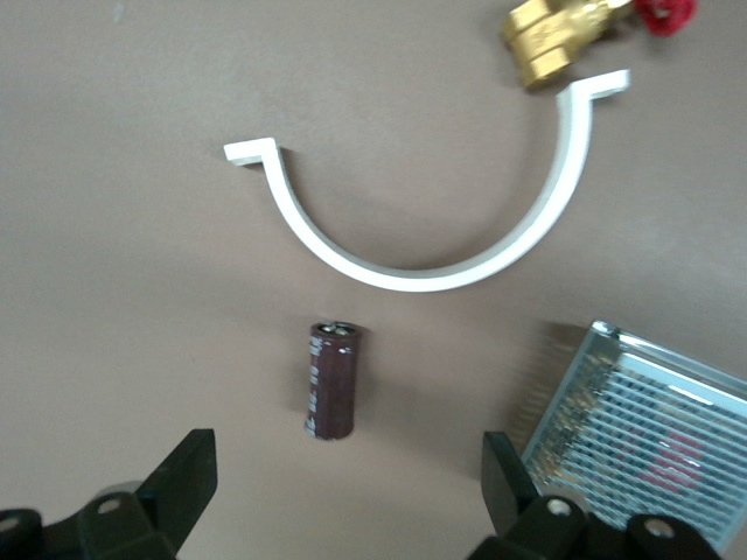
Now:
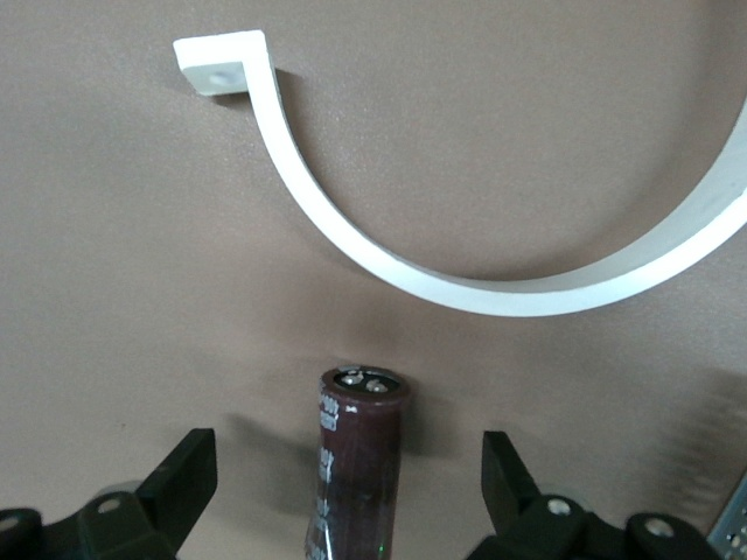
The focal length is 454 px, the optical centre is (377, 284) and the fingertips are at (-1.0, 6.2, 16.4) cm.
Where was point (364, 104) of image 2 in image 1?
[334, 167]
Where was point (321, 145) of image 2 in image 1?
[308, 191]
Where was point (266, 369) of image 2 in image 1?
[278, 323]
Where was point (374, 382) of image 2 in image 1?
[341, 329]
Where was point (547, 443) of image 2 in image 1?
[447, 364]
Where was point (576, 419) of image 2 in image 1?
[462, 350]
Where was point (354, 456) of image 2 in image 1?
[329, 369]
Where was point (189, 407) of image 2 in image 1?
[233, 348]
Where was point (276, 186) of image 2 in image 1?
[281, 215]
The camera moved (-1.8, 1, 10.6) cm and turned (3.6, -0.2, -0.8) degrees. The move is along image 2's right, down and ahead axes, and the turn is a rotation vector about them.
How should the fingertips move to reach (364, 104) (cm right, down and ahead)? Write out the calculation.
Match in image 1: (334, 167)
Lens distortion: small
With the camera's turn undone = (334, 167) rotated by (-3.6, 0.2, 0.8) degrees = (338, 196)
Shift in y = 196 - 104 = 92 px
Pixels from centre = 196 - 284 = -88 px
Depth = (focal length * move down - pixels from centre * move ahead) / shift = (454 * 1 - (-88) * 10.6) / 92 = (454 - (-932.8)) / 92 = 1386.8 / 92 = 15.1 cm
Right of the camera = (x - centre x) * depth / focal length = (364 - 377) * 15.1 / 454 = -0.4 cm
Down from the camera = (y - centre y) * depth / focal length = (104 - 284) * 15.1 / 454 = -6.0 cm
From the fingertips = (right, down, depth) - fingertips = (-0.4, -6.0, 15.1) - (-1.0, 6.2, 16.4) = (0.6, -12.2, -1.3) cm
Between the fingers? no
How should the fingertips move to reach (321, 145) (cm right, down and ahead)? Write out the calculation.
Match in image 1: (308, 191)
Lens distortion: small
With the camera's turn undone = (308, 191) rotated by (-3.6, 0.2, 0.8) degrees = (311, 219)
Shift in y = 219 - 145 = 74 px
Pixels from centre = 219 - 284 = -65 px
Depth = (focal length * move down - pixels from centre * move ahead) / shift = (454 * 1 - (-65) * 10.6) / 74 = (454 - (-689)) / 74 = 1143 / 74 = 15.4 cm
Right of the camera = (x - centre x) * depth / focal length = (321 - 377) * 15.4 / 454 = -1.9 cm
Down from the camera = (y - centre y) * depth / focal length = (145 - 284) * 15.4 / 454 = -4.7 cm
From the fingertips = (right, down, depth) - fingertips = (-1.9, -4.7, 15.4) - (-1.0, 6.2, 16.4) = (-0.9, -10.9, -1.0) cm
Between the fingers? no
